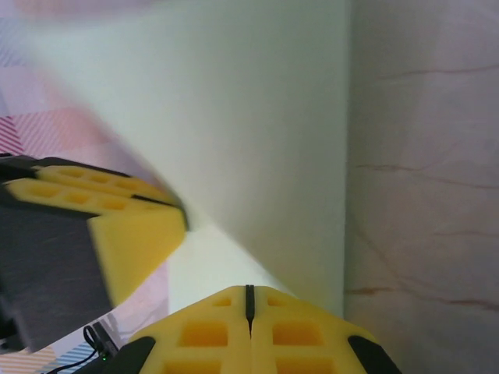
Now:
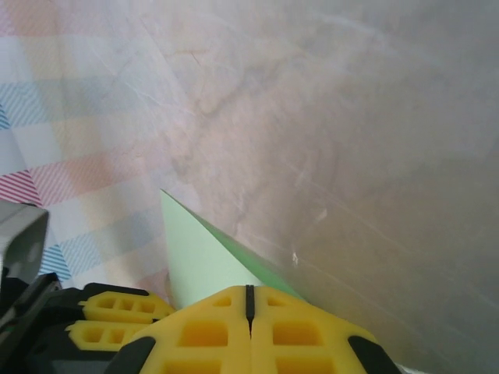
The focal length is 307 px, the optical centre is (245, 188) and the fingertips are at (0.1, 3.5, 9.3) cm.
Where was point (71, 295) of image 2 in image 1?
[21, 160]
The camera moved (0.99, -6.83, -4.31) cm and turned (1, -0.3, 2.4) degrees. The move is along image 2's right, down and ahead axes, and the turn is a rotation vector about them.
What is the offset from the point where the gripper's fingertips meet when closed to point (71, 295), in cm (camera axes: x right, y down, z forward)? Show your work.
In image 1: (21, 160)
Lens distortion: small
Corrected for the turn = (21, 160) rotated by (-1, 0.3, -2.4) degrees = (23, 175)
Disparity in y = 175 - 295 = -120 px
Pixels from centre = 175 - 188 = -13 px
Depth = (focal length * move down - pixels from centre * move ahead) / disparity = (307 * (-6.83) - (-13) * (-4.31)) / (-120) = (-2096.81 - 56.03) / (-120) = -2152.84 / (-120) = 17.9 cm
Right of the camera ≈ -10.2 cm
Down from the camera ≈ 6.4 cm
From the fingertips = (right, down, depth) - fingertips = (-10.2, 6.4, 17.9) - (0.1, 3.5, 9.3) = (-10.3, 2.9, 8.6) cm
Is that point where the fingertips would close? no
